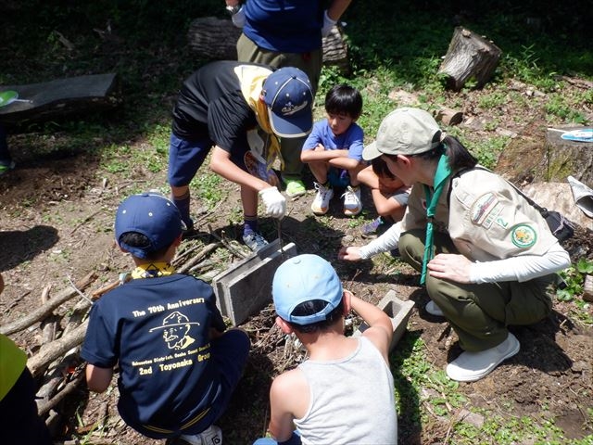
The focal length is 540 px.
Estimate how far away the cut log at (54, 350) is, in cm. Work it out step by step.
Edges: (27, 367), (88, 322)
True size ≈ 37.6 cm
Apparent size = √((88 − 27)² + (367 − 322)²) = 76 px
Distance = focal length × true size ÷ apparent size = 540 × 37.6 ÷ 76 = 267.2 cm
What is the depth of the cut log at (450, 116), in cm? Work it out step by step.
Edges: (434, 114), (462, 120)
True size ≈ 27.7 cm
Apparent size = √((462 − 434)² + (120 − 114)²) = 29 px
Distance = focal length × true size ÷ apparent size = 540 × 27.7 ÷ 29 = 515.8 cm
